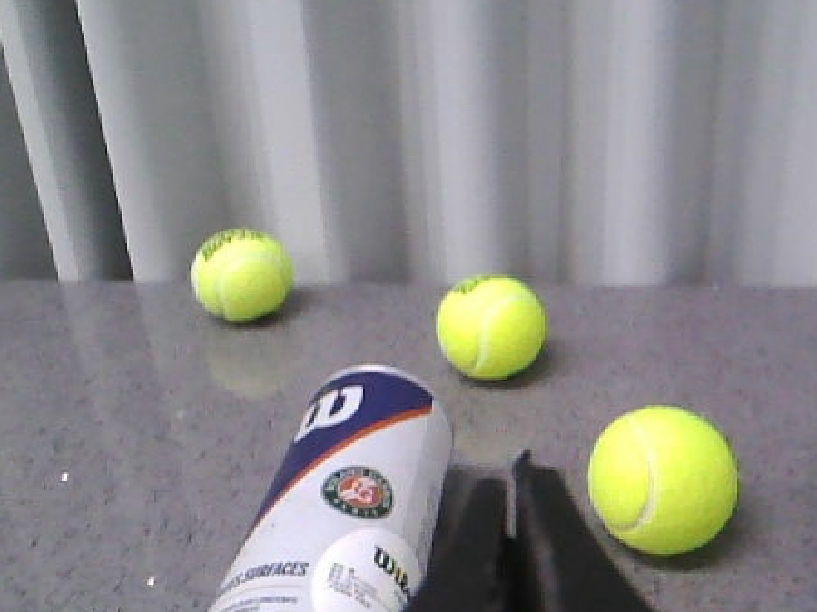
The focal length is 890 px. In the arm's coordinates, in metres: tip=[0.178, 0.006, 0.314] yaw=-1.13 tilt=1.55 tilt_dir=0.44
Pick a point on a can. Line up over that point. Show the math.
Can: pixel (316, 569)
Spot straight below the gripper: below the image
Offset right in the image ~ -0.072 m
Offset up in the image ~ 0.155 m
Image right, in the arm's axes = (cos(yaw), sin(yaw)) = (cos(-1.13), sin(-1.13)) = (0.427, -0.904)
Image up, in the arm's axes = (-sin(yaw), cos(yaw)) = (0.904, 0.427)
Move = offset right * image right + offset up * image up = -0.072 * (0.427, -0.904) + 0.155 * (0.904, 0.427) = (0.109, 0.131) m
Target = tip + move = (0.178, 0.006) + (0.109, 0.131) = (0.287, 0.137) m
Distance to move = sqrt(0.109**2 + 0.131**2) = 0.170 m
Already lined up (within 0.02 m)? 0.170 >= 0.02, so no
